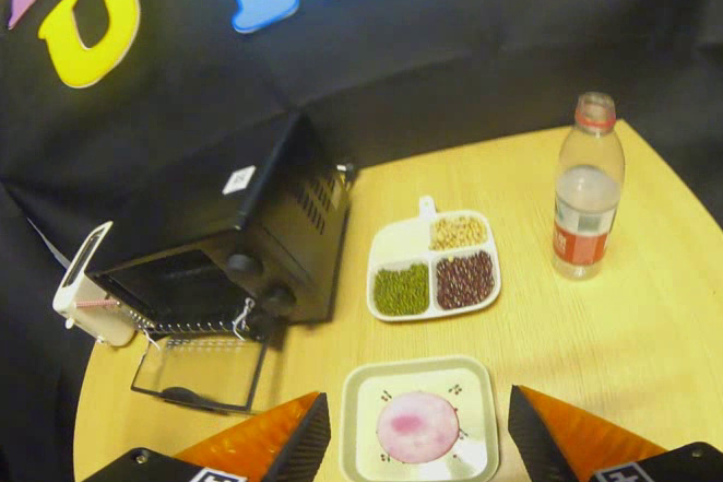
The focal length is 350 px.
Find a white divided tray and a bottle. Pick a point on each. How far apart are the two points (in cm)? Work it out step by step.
White divided tray: at (403, 250), depth ≈ 44.2 cm
Bottle: at (592, 152), depth ≈ 23.7 cm
Gap across the image ≈ 17.4 cm
Depth gap = 44.2 - 23.7 = 20.5 cm
Total distance = √(gap across the image² + depth gap²) = √(17.4² + 20.5²) = 26.9 cm
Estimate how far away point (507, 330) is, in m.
0.344
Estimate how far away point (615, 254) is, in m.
0.365
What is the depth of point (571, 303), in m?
0.342
